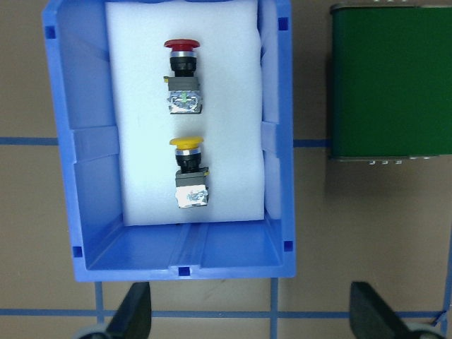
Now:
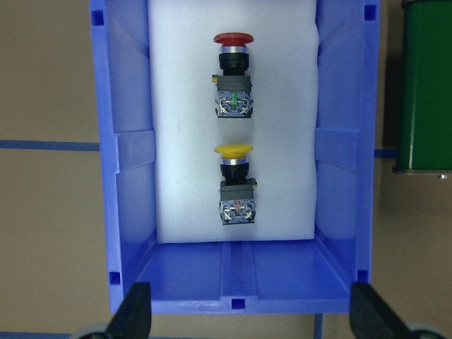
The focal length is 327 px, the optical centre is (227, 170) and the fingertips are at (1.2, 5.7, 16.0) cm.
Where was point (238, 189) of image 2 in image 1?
[191, 176]
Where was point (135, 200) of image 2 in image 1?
[98, 187]
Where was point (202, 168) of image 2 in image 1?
[162, 159]
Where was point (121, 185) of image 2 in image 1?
[80, 174]
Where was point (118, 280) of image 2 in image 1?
[80, 253]
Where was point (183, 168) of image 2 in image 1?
[145, 159]
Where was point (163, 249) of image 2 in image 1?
[129, 231]
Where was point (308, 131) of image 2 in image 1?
[254, 124]
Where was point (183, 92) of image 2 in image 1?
[142, 92]
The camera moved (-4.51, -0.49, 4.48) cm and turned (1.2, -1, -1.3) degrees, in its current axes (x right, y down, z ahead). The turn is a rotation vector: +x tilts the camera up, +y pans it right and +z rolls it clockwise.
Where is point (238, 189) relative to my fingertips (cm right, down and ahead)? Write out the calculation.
In image 1: (191, 176)
Lens distortion: small
Corrected for the turn = (191, 176) rotated by (-1.2, 1, 1.3) degrees = (197, 182)
Parallax in x = 197 - 238 = -41 px
Pixels from centre = 197 - 227 = -30 px
Depth = (focal length × move right - pixels from centre × move ahead) / parallax = (327 × (-4.51) - (-30) × 4.48) / (-41) = (-1474.77 - (-134.4)) / (-41) = -1340.37 / (-41) = 32.7 cm
Right of the camera = (x - centre x) × depth / focal length = (238 - 227) × 32.7 / 327 = 1.1 cm
Down from the camera = (y - centre y) × depth / focal length = (189 - 170) × 32.7 / 327 = 1.9 cm
From the fingertips = (right, down, depth) - fingertips = (1.1, 1.9, 32.7) - (1.2, 5.7, 16.0) = (-0.1, -3.8, 16.7) cm
Between the fingers? no
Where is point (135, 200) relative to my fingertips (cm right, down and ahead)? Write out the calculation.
In image 1: (98, 187)
Lens distortion: small
Corrected for the turn = (98, 187) rotated by (-1.2, 1, 1.3) degrees = (104, 191)
Parallax in x = 104 - 135 = -31 px
Pixels from centre = 104 - 227 = -123 px
Depth = (focal length × move right - pixels from centre × move ahead) / parallax = (327 × (-4.51) - (-123) × 4.48) / (-31) = (-1474.77 - (-551.04)) / (-31) = -923.73 / (-31) = 29.8 cm
Right of the camera = (x - centre x) × depth / focal length = (135 - 227) × 29.8 / 327 = -8.4 cm
Down from the camera = (y - centre y) × depth / focal length = (200 - 170) × 29.8 / 327 = 2.7 cm
From the fingertips = (right, down, depth) - fingertips = (-8.4, 2.7, 29.8) - (1.2, 5.7, 16.0) = (-9.6, -3.0, 13.8) cm
Between the fingers? no
